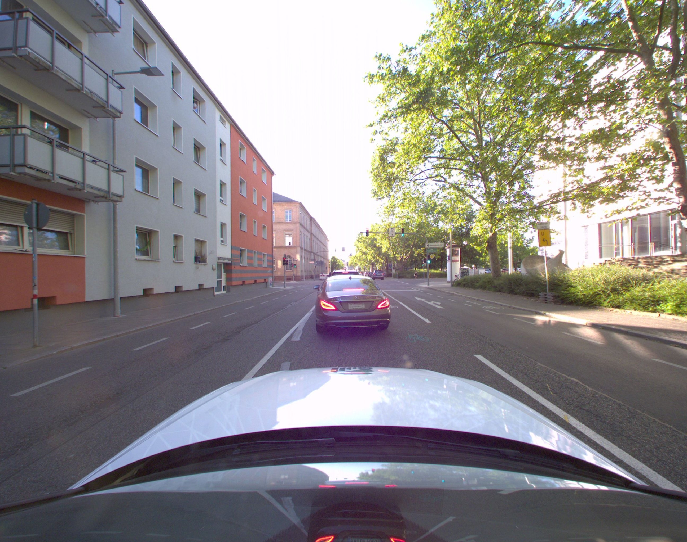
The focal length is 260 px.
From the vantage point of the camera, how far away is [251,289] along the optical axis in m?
22.1

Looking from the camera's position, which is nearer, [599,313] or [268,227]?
[599,313]

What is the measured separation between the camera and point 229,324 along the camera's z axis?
8.09 metres

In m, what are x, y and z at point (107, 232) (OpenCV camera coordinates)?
(-8.41, -1.27, 8.98)

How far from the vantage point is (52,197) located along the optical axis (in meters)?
7.39

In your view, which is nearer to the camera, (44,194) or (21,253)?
(21,253)

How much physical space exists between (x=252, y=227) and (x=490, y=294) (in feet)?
61.5

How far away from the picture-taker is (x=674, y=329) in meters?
6.09

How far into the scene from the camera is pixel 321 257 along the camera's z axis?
73801 mm

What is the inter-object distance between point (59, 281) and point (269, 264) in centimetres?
1899

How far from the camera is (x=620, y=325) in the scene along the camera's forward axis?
6.72 metres

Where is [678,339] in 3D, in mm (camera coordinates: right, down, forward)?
(6912, 1453, 5384)

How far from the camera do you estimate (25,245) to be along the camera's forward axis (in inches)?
277

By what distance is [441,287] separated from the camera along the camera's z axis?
21545mm

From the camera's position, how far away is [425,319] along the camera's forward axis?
805cm

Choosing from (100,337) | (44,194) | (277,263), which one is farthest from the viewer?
(277,263)

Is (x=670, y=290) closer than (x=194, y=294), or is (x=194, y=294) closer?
(x=670, y=290)

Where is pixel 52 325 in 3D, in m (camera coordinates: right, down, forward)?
(-8.64, 1.60, 7.50)

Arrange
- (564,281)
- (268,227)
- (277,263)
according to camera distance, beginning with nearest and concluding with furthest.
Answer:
(564,281) < (268,227) < (277,263)

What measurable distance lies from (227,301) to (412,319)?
10687 mm

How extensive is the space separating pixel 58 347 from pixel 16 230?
3.93 metres

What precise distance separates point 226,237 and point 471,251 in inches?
1710

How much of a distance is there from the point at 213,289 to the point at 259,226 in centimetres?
935
